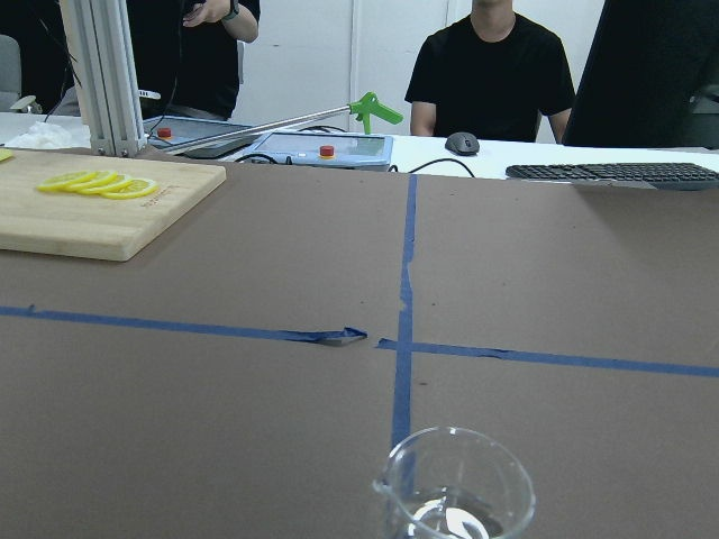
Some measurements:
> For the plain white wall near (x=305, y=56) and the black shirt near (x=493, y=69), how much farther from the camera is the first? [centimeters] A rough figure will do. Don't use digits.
eighty-three centimetres
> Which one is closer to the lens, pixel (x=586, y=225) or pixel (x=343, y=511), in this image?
pixel (x=343, y=511)
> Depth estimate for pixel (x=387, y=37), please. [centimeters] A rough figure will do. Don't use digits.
two hundred thirty-eight centimetres
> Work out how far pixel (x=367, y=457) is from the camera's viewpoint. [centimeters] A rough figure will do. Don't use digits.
twenty-six centimetres
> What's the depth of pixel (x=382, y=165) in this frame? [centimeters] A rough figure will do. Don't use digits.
one hundred one centimetres
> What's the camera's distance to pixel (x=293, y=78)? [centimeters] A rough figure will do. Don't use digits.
two hundred forty-eight centimetres
